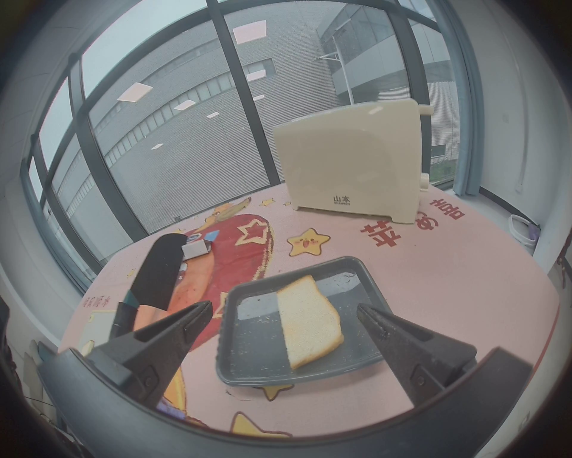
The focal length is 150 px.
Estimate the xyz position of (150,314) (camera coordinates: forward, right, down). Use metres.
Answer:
(0.189, -0.223, 0.141)

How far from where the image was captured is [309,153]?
0.220 metres

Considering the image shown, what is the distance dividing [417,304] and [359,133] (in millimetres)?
200

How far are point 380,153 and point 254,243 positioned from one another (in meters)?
0.234

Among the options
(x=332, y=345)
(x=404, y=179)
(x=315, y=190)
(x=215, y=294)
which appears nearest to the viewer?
(x=332, y=345)

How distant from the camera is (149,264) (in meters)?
0.199

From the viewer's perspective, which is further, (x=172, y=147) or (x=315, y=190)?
(x=172, y=147)

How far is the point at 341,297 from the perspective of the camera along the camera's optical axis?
5.53 inches

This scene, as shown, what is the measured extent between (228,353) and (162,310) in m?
0.156

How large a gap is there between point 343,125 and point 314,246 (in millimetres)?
167

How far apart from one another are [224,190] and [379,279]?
115.3 centimetres

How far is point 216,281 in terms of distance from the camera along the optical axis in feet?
0.706

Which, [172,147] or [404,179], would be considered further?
[172,147]

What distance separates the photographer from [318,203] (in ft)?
0.877

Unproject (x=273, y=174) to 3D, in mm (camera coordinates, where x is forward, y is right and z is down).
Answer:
(1027, -76, -381)

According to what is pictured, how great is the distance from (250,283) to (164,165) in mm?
1284

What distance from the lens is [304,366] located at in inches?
4.01

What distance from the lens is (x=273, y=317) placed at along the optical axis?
5.75 inches

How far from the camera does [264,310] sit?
15.4cm

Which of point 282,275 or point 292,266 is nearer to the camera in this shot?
point 282,275

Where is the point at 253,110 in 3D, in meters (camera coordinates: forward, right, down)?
(0.797, -0.192, -0.740)

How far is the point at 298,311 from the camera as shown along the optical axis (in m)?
0.135

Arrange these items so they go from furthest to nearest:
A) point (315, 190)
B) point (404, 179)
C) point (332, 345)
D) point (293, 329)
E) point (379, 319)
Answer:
1. point (315, 190)
2. point (404, 179)
3. point (293, 329)
4. point (332, 345)
5. point (379, 319)
